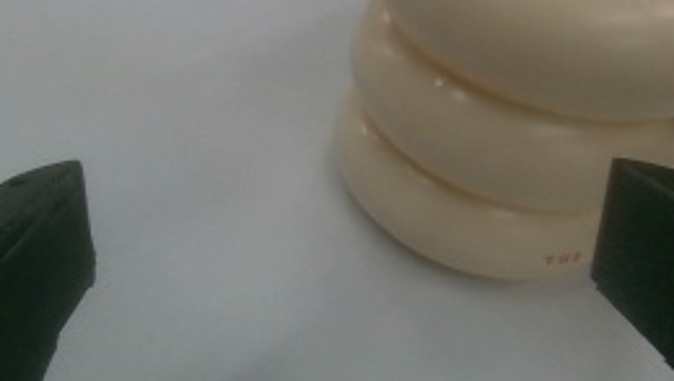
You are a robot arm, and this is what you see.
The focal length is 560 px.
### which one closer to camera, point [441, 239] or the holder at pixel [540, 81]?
That would be the holder at pixel [540, 81].

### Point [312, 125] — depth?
Roughly 22.4 centimeters from the viewpoint.

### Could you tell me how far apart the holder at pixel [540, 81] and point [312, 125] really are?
Somewhere around 11.1 centimeters.

